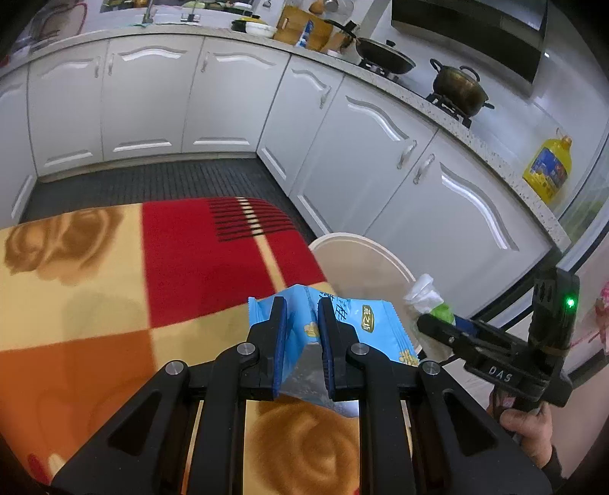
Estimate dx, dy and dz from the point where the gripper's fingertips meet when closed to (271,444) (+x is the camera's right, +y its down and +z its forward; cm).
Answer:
(-2.3, 11.4, 0.1)

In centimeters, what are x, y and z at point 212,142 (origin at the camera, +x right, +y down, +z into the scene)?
(-49.4, -59.4, 114.1)

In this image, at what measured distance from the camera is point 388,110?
0.617 meters

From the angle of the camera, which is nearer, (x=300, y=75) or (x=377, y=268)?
(x=377, y=268)

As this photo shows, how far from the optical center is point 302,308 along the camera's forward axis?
4.46 inches

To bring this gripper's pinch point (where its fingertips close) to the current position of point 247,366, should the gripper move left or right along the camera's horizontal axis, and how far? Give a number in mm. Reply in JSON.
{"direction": "left", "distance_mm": 18}

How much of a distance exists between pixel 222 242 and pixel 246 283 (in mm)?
56

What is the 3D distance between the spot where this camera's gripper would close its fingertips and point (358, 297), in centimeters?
45.5

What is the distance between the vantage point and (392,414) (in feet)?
0.153

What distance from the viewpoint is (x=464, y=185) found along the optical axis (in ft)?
1.605

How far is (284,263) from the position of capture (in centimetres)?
25.5

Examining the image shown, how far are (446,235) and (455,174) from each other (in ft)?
0.559

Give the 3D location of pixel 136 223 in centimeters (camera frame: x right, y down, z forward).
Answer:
(-18.2, -2.9, 21.2)

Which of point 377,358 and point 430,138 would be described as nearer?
point 377,358

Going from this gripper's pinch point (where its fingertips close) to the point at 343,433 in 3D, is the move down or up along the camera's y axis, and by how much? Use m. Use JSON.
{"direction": "down", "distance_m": 0.123}

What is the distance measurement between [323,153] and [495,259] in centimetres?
73.4

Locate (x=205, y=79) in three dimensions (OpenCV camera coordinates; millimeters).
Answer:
(-458, -807, 831)

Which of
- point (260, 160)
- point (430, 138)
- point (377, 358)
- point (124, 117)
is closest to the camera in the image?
point (377, 358)

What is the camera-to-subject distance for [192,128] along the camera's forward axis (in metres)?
1.015

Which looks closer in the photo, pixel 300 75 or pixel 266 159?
pixel 300 75

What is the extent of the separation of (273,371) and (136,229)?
0.744 feet

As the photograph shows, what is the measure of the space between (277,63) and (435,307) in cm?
127.9

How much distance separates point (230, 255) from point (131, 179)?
1.090 m

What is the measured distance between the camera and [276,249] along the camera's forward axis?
264mm

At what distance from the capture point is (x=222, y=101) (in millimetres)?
974

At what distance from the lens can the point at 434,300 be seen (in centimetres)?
17.9

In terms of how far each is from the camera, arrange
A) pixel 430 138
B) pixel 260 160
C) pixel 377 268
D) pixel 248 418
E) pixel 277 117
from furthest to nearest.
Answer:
pixel 260 160
pixel 277 117
pixel 430 138
pixel 377 268
pixel 248 418
